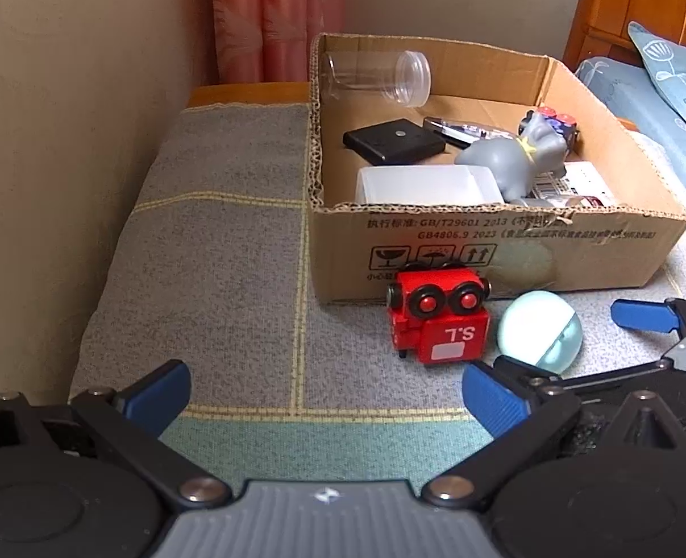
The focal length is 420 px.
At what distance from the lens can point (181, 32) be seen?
1.356ft

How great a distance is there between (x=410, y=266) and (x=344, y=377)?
0.07 meters

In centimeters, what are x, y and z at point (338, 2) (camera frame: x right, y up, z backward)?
(-0.4, 60.1, -78.5)

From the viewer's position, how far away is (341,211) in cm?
19.0

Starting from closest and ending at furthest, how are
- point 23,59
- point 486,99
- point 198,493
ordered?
point 198,493 < point 23,59 < point 486,99

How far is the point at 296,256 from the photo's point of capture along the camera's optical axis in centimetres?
27.3

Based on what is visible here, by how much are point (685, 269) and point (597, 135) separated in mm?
147

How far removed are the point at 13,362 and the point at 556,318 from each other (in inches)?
12.30

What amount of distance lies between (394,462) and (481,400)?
97mm

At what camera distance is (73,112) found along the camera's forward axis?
9.15 inches

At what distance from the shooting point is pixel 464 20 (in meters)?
1.05

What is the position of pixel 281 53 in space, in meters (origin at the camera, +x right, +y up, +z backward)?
(-0.080, 0.299, -0.504)

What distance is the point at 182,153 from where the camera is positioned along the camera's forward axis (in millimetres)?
332

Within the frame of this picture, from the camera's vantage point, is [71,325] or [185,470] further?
[71,325]

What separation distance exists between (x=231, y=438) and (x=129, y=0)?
36.1 centimetres

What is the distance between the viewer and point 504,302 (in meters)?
0.26

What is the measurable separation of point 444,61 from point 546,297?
0.26m

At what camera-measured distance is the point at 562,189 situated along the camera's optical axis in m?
0.29

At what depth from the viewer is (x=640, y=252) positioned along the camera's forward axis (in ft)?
0.76

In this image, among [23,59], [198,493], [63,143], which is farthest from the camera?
[63,143]

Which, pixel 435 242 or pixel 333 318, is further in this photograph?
pixel 333 318

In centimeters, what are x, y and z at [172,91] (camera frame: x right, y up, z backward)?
(-19.1, 21.1, -41.7)

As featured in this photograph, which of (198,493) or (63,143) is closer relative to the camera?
(198,493)
